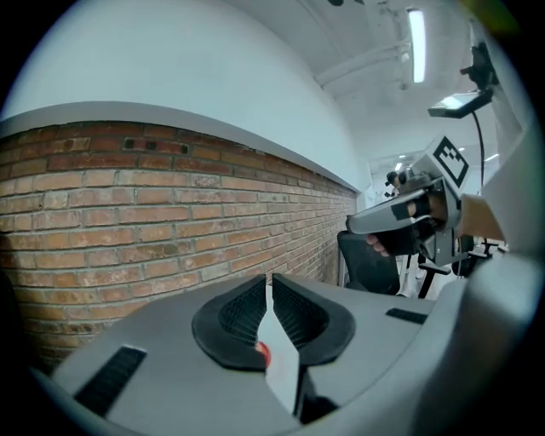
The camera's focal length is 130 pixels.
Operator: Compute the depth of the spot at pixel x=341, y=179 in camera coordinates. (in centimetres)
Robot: 122.4 cm.
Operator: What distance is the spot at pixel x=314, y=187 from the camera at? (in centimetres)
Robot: 102.9 cm.
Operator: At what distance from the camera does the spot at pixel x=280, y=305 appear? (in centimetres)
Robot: 9.0 cm.
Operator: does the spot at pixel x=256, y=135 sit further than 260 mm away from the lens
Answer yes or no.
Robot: Yes.
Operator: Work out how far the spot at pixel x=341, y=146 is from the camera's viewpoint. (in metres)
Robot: 1.372 m.
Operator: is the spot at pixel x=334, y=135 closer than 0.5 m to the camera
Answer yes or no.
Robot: No.
